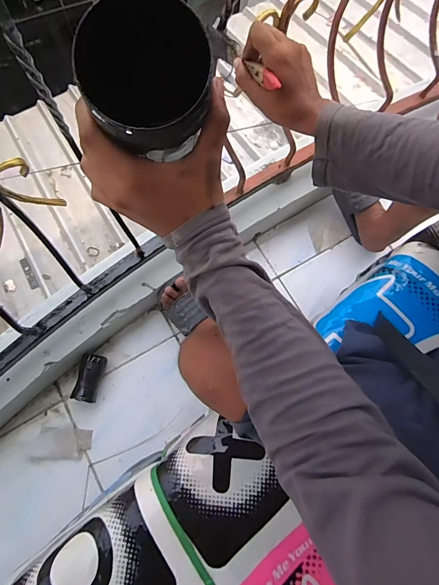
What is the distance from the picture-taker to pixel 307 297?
876 mm

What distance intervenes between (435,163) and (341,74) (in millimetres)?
2367

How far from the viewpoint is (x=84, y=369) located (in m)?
0.760

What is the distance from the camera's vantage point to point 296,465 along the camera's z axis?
287mm

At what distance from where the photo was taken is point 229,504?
46.6cm

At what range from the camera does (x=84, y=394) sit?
2.494 ft

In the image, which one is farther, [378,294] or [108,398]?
[108,398]

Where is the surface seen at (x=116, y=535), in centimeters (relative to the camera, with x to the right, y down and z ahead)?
(-13.5, 31.4, 46.0)

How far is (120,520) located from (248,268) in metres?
0.402

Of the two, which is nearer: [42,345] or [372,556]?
[372,556]

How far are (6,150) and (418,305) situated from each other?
8.734 ft

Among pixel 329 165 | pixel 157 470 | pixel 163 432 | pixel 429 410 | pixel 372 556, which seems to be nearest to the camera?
pixel 372 556

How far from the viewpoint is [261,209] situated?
31.96 inches

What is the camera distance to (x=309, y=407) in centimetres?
28.4

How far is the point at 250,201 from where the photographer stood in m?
0.813

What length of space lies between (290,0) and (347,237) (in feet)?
1.855

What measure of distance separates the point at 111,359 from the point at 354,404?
656 millimetres

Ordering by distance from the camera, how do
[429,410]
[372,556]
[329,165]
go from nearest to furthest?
[372,556] → [429,410] → [329,165]

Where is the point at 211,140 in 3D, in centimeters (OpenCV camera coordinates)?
(-0.6, -11.5, 25.0)

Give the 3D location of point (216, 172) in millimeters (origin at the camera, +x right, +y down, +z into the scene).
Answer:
(-3, -97, 267)

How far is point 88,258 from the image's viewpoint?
1947 mm

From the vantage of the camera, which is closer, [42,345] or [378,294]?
[378,294]

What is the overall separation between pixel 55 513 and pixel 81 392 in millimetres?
283
